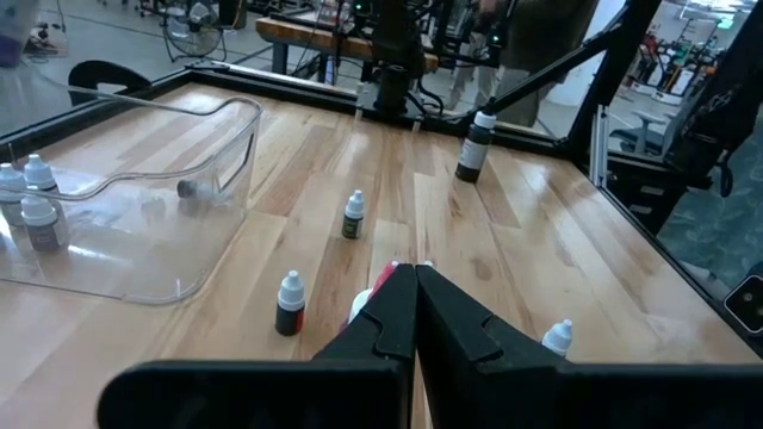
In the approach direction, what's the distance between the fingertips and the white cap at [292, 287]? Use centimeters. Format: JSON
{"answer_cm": 12.2}
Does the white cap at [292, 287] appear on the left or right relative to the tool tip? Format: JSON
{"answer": "left"}
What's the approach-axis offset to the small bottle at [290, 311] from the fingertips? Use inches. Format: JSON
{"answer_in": 4.7}
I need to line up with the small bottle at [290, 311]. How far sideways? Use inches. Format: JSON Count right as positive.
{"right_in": -2.9}
